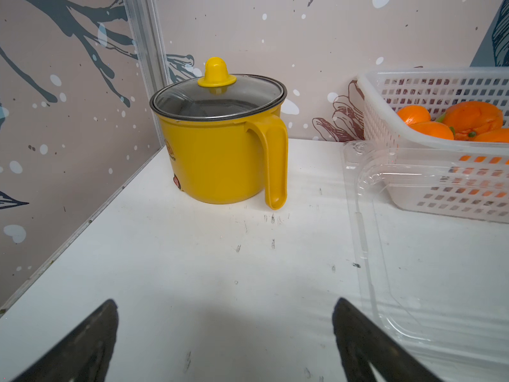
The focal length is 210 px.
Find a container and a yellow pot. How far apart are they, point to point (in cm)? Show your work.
Container: pixel (476, 190), depth ≈ 21.1 cm
Yellow pot: pixel (228, 145), depth ≈ 22.9 cm
Offset in the image plane ≈ 24.9 cm
Depth offset = 22.9 − 21.1 = 1.8 cm
Distance = √(offset in the image plane² + depth offset²) = √(24.9² + 1.8²) = 25.0 cm
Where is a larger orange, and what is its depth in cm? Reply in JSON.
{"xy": [414, 114], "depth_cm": 32.3}
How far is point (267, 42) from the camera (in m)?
0.393
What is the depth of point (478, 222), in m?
0.246
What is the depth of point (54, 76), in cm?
29.0
